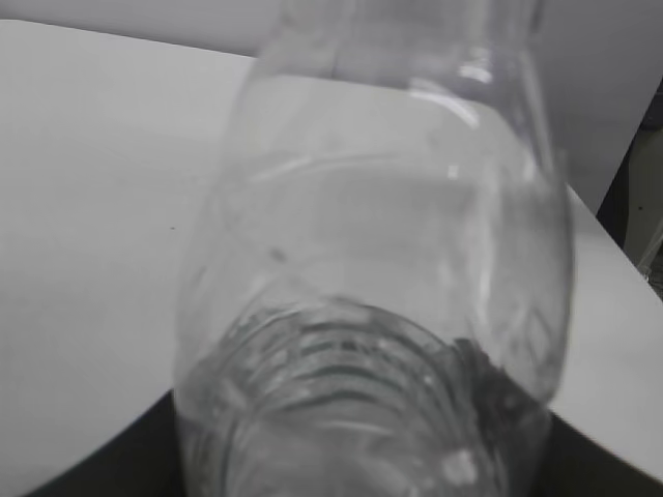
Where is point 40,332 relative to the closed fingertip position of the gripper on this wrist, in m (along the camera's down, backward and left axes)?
(0.002, -0.067, 0.108)

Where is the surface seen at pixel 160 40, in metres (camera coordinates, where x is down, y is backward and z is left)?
(-0.213, -0.574, 0.192)

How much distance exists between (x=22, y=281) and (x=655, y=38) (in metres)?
0.641

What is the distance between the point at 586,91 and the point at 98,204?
0.552 m

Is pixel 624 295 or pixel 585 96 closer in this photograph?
pixel 624 295

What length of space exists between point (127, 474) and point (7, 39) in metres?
0.497

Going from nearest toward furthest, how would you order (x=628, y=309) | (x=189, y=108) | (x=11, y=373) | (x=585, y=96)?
(x=11, y=373), (x=628, y=309), (x=189, y=108), (x=585, y=96)

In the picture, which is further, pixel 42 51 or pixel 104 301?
pixel 42 51

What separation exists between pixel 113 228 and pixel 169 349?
8.6 centimetres

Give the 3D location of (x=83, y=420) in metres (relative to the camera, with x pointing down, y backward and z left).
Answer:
(0.059, -0.161, 0.078)

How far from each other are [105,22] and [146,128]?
0.931ft

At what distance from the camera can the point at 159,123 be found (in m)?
0.366

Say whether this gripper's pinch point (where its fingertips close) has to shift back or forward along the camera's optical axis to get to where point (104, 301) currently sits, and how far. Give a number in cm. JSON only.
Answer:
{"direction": "forward", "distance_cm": 8.7}

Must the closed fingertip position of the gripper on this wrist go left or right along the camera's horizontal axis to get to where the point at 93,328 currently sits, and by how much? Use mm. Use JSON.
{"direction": "left", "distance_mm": 92}

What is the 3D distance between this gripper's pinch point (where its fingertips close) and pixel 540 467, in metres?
0.054

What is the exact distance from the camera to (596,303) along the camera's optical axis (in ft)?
0.871

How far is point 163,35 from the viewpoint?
57.0 centimetres

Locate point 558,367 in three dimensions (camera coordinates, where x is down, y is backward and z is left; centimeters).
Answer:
(5.8, -21.9, -9.7)

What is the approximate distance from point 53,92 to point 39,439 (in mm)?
298

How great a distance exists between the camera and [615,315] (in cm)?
26.0

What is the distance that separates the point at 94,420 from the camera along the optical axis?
162mm

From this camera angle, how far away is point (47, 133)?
12.61 inches

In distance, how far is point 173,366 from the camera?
187 mm

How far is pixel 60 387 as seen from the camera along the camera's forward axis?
0.556ft

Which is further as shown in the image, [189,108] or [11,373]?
[189,108]

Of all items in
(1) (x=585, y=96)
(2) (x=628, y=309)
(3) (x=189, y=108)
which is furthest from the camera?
(1) (x=585, y=96)

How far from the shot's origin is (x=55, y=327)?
190mm
